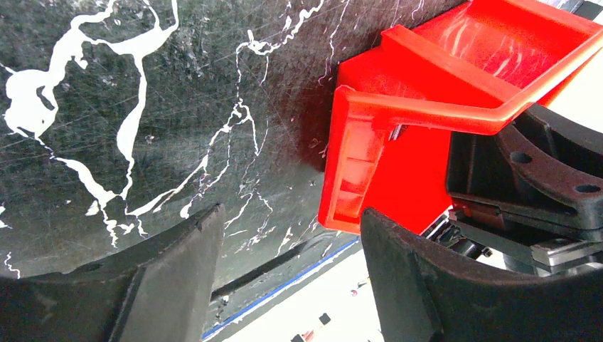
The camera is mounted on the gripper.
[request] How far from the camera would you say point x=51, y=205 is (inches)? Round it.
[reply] Approximately 4 inches
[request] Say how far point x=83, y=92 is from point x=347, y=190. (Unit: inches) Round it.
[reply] Approximately 5 inches
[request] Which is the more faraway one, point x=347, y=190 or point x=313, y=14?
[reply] Point x=347, y=190
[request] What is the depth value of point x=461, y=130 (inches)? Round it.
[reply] Approximately 5 inches
